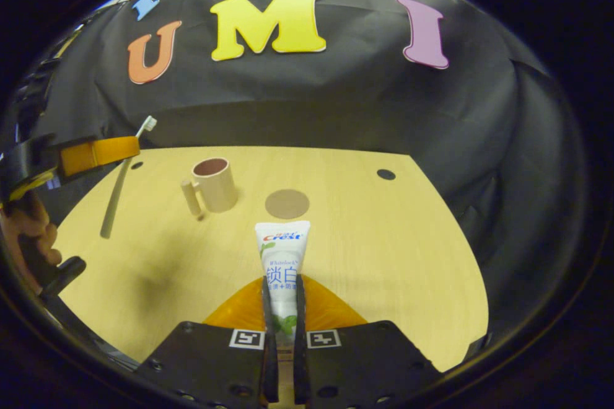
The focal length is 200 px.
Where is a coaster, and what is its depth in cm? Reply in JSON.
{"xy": [287, 200], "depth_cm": 41.3}
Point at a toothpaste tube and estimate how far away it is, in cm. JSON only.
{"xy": [282, 237], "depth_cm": 16.4}
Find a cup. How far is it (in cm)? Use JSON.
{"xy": [213, 183], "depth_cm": 34.2}
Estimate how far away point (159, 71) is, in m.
0.467
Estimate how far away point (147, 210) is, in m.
0.389
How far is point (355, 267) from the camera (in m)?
0.279
